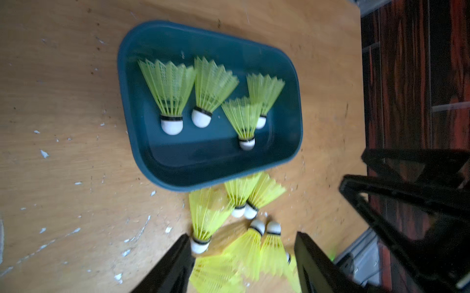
Q1. Left or right: which way must the jaws travel to line up with the blue box at [193, 160]?
A1. left

Q2. Looking at this frame, how far are the fingertips from the shuttlecock at [169, 78] in m?
A2. 0.167 m

Q3. How far must the jaws travel forward to reach the level of the blue box at [193, 160] in m?
A3. 0.147 m

